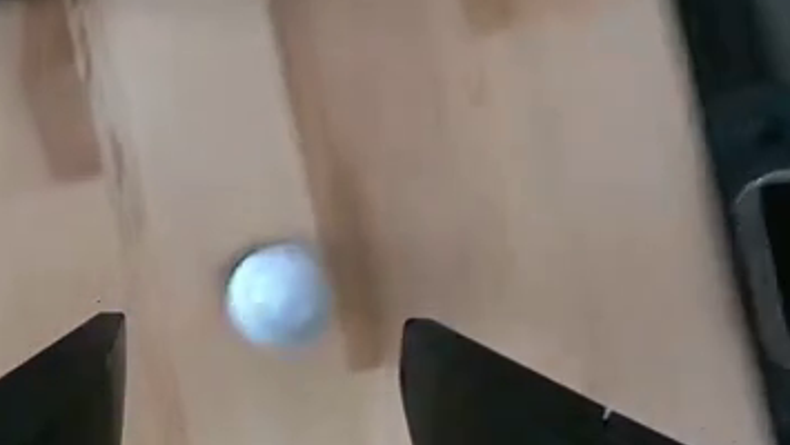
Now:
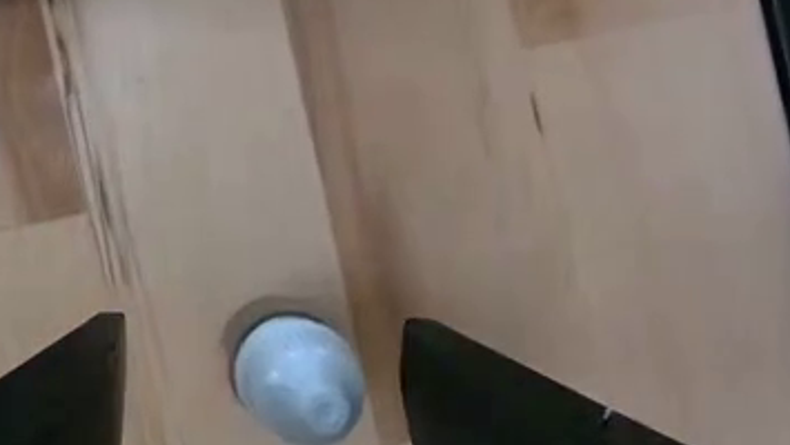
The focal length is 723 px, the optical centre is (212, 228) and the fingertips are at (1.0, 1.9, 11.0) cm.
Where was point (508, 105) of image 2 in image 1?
[456, 88]
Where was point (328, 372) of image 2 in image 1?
[305, 301]
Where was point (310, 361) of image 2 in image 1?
[289, 292]
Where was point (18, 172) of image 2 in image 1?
[47, 142]
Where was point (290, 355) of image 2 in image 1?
[272, 287]
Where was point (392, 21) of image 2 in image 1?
[358, 14]
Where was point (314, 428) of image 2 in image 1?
[294, 347]
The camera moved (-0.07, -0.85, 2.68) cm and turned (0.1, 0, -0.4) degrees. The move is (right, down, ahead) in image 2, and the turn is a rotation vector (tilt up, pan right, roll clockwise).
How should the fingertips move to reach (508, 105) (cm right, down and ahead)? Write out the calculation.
Match in image 1: (456, 88)
Lens distortion: small
Without the rotation = (456, 88) rotated by (-0.1, 0, 0.4) degrees = (457, 91)
Shift in x = 457 - 508 = -51 px
Pixels from centre = 457 - 212 = 245 px
Depth = (focal length × move right - pixels from centre × move ahead) / shift = (723 × (-0.07) - 245 × 2.68) / (-51) = (-50.61 - 656.6) / (-51) = -707.21 / (-51) = 13.9 cm
Right of the camera = (x - centre x) × depth / focal length = (508 - 212) × 13.9 / 723 = 5.7 cm
Down from the camera = (y - centre y) × depth / focal length = (105 - 228) × 13.9 / 723 = -2.4 cm
Offset = (right, down, depth) - fingertips = (5.7, -2.4, 13.9) - (1.0, 1.9, 11.0) = (4.7, -4.3, 2.9) cm
Between the fingers? no
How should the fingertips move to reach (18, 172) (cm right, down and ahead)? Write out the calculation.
Match in image 1: (47, 142)
Lens distortion: small
Without the rotation = (47, 142) rotated by (-0.1, 0, 0.4) degrees = (48, 142)
Shift in x = 48 - 18 = 30 px
Pixels from centre = 48 - 212 = -164 px
Depth = (focal length × move right - pixels from centre × move ahead) / shift = (723 × (-0.07) - (-164) × 2.68) / 30 = (-50.61 - (-439.52)) / 30 = 388.91 / 30 = 13.0 cm
Right of the camera = (x - centre x) × depth / focal length = (18 - 212) × 13.0 / 723 = -3.5 cm
Down from the camera = (y - centre y) × depth / focal length = (172 - 228) × 13.0 / 723 = -1.0 cm
Offset = (right, down, depth) - fingertips = (-3.5, -1.0, 13.0) - (1.0, 1.9, 11.0) = (-4.5, -2.9, 2.0) cm
Between the fingers? no
